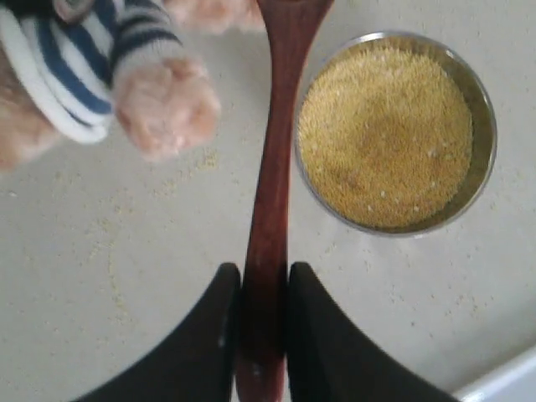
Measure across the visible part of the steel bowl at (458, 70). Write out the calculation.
Physical size ≈ 14.3 cm
Opposite edges: (389, 236), (401, 32)
Apparent size = √((401 - 389)² + (236 - 32)²) = 204 px
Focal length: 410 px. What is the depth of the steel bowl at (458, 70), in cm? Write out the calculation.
Distance from the camera = focal length × physical size / apparent size = 410 × 14.3 / 204 = 28.7 cm
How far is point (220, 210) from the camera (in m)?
0.346
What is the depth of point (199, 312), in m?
0.088
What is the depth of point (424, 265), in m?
0.339
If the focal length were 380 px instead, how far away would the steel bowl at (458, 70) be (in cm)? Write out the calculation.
Distance from the camera = focal length × physical size / apparent size = 380 × 14.3 / 204 = 26.6 cm
